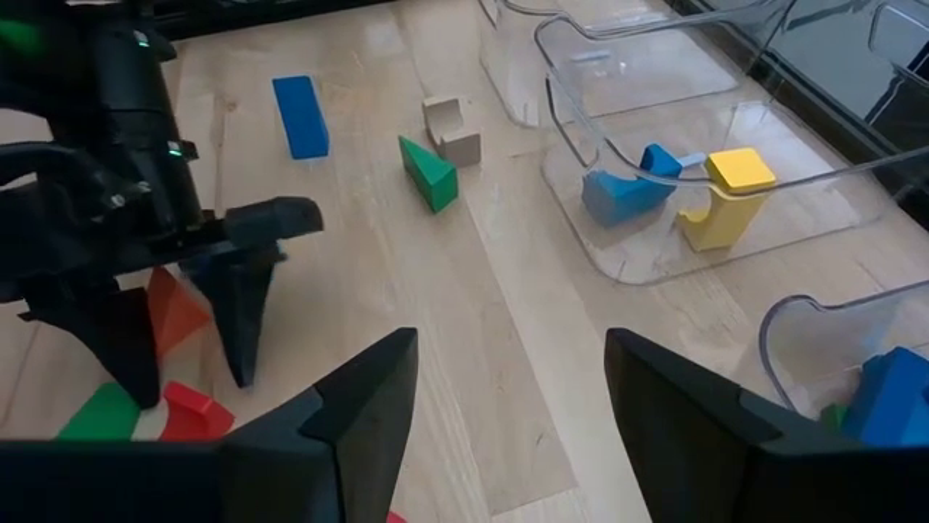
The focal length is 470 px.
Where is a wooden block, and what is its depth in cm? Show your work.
Location: (433, 173)
Edge pixels: (411, 141), (451, 200)
Size in pixels = √((451 - 411)² + (200 - 141)²) = 71 px
Actual size ≈ 5.4 cm
Distance = focal length × actual size / size in pixels = 470 × 5.4 / 71 = 35.7 cm
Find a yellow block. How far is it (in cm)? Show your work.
Location: (714, 225)
Edge pixels: (694, 249), (754, 149)
Size in pixels = √((754 - 694)² + (249 - 149)²) = 117 px
Actual size ≈ 7.3 cm
Distance = focal length × actual size / size in pixels = 470 × 7.3 / 117 = 29.3 cm
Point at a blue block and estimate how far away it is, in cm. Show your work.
Location: (298, 103)
Edge pixels: (292, 77), (313, 157)
Size in pixels = √((313 - 292)² + (157 - 77)²) = 83 px
Actual size ≈ 6.4 cm
Distance = focal length × actual size / size in pixels = 470 × 6.4 / 83 = 36.2 cm
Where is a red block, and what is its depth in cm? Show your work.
Location: (201, 420)
Edge pixels: (168, 411), (235, 417)
Size in pixels = √((235 - 168)² + (417 - 411)²) = 67 px
Actual size ≈ 3.6 cm
Distance = focal length × actual size / size in pixels = 470 × 3.6 / 67 = 25.3 cm
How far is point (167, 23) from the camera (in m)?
0.517
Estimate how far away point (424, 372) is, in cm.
28.1
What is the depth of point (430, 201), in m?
0.351
